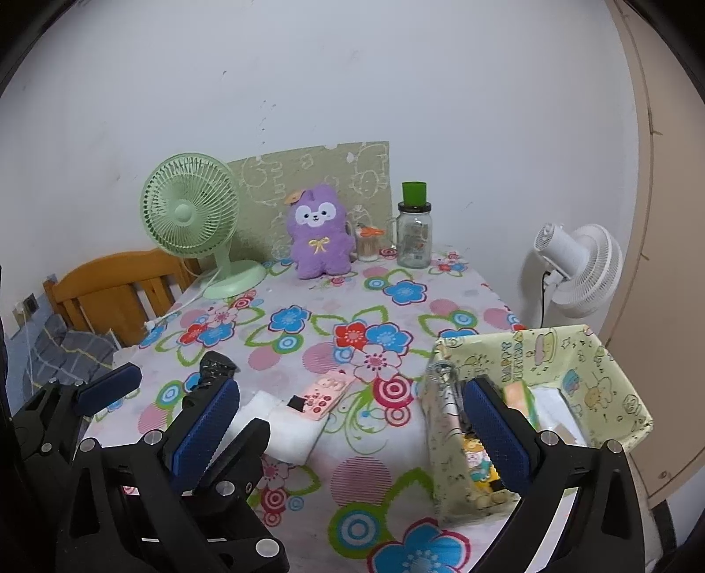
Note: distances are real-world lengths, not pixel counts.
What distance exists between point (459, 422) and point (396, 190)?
1.942 ft

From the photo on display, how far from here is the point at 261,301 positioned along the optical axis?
0.524 meters

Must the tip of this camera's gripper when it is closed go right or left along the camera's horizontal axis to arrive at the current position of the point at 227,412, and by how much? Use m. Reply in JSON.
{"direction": "left", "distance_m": 0.050}

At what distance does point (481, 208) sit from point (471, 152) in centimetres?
15.7

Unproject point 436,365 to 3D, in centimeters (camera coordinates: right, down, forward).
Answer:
(6.7, 4.9, 19.9)

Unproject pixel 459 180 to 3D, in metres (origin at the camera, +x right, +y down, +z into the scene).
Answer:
(0.284, -0.316, 0.616)

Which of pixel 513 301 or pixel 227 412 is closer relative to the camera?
pixel 227 412

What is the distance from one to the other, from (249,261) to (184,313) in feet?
0.737

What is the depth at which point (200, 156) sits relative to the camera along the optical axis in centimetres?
38.2

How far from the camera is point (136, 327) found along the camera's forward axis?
0.756m

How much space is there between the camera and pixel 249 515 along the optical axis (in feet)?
0.222

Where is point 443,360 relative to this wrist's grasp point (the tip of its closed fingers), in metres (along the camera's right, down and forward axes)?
(0.071, 0.009, 0.070)

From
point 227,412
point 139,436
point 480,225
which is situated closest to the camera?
point 227,412

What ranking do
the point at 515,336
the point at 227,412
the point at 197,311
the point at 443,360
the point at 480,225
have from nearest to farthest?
the point at 227,412
the point at 443,360
the point at 515,336
the point at 197,311
the point at 480,225

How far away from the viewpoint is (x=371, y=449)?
246mm

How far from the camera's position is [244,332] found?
0.439 metres

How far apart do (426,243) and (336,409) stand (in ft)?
1.316

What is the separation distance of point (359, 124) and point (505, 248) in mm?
541

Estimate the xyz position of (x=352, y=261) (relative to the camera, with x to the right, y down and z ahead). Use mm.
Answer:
(6, -97, 649)

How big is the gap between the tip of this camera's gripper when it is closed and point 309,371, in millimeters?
236

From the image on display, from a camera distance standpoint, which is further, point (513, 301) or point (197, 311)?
point (513, 301)

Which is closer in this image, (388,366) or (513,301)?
(388,366)

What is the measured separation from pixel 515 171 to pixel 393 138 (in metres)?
0.361

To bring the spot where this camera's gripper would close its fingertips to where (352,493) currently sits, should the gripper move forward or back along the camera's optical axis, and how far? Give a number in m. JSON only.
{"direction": "forward", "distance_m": 0.077}

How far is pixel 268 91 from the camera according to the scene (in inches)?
18.95

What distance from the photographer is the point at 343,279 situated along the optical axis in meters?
0.569

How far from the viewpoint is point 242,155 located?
56.3 centimetres
